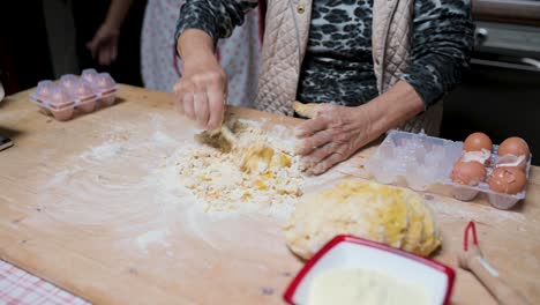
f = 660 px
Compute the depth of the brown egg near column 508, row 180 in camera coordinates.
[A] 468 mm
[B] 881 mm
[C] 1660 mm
B
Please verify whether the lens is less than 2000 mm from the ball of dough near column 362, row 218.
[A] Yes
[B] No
A
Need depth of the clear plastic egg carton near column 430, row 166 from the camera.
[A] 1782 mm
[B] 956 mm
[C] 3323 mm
B
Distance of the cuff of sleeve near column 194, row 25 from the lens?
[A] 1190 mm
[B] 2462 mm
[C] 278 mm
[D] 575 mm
A
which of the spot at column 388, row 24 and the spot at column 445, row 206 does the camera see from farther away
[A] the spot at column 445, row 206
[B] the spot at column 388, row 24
B
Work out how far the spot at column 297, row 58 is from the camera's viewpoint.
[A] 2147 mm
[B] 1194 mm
B
